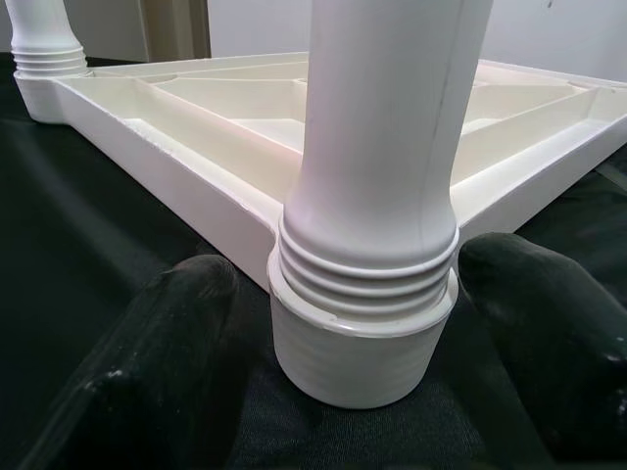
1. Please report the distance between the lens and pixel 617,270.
About 16.5 centimeters.
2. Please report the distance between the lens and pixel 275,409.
About 10.1 centimeters.
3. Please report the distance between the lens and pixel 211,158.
About 21.8 centimeters.
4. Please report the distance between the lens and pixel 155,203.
About 20.4 centimeters.
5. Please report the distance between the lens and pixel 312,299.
About 8.7 centimeters.
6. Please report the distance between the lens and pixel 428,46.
About 6.3 centimeters.
